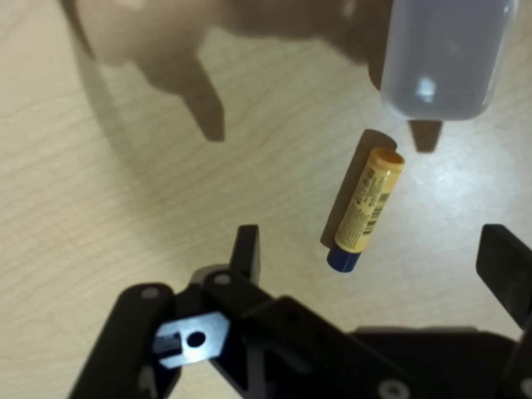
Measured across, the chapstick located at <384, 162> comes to 15 mm.
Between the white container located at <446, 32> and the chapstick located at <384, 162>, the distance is 58 mm.
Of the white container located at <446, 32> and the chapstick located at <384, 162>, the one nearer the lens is the white container.
